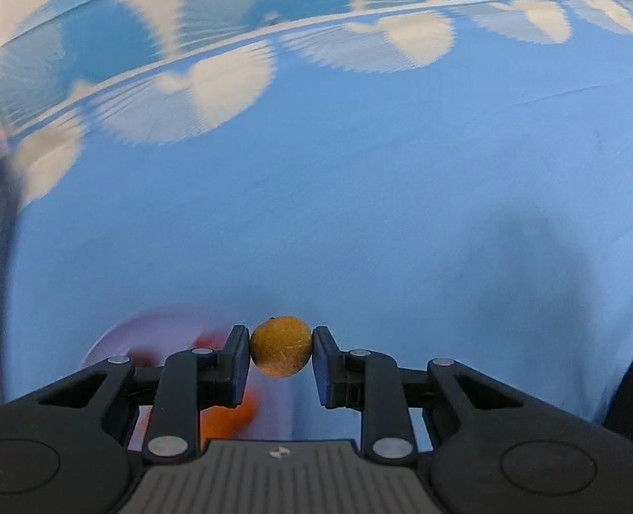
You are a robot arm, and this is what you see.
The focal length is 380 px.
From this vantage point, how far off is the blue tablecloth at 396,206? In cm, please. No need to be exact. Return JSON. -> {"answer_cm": 37}
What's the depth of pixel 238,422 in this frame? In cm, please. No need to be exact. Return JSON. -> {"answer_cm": 26}
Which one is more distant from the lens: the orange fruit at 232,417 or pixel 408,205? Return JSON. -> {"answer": "pixel 408,205"}
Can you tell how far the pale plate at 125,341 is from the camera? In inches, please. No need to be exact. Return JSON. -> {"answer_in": 12}
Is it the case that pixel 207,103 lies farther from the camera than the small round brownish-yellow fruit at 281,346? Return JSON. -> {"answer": true}
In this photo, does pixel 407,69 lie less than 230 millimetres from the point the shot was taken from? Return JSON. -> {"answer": false}
